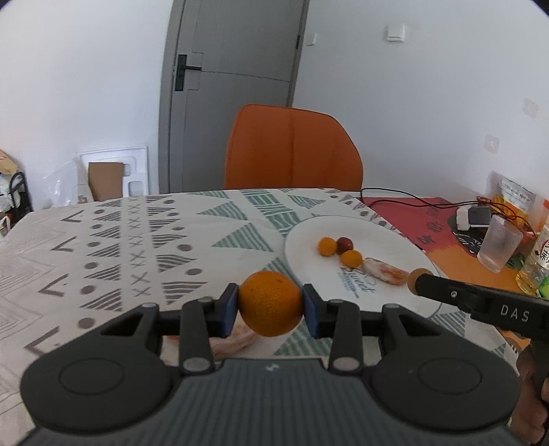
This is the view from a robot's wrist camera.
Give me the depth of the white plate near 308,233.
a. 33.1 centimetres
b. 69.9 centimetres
a
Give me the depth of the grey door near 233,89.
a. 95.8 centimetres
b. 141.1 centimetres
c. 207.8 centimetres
b
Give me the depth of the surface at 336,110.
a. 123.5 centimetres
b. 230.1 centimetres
a
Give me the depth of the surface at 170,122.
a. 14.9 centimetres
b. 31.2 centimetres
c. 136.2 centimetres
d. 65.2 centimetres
c
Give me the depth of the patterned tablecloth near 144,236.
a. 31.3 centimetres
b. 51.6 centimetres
a
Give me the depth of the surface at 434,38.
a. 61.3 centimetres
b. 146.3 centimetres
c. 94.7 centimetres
a
